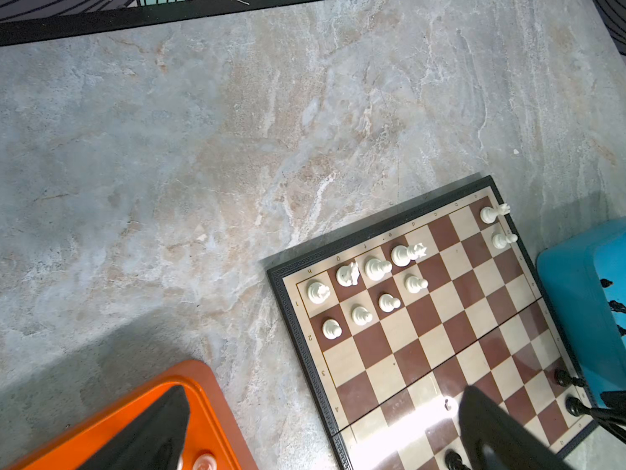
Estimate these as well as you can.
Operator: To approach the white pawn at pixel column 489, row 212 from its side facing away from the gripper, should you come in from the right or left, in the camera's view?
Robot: right
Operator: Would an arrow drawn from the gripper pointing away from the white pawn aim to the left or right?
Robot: left
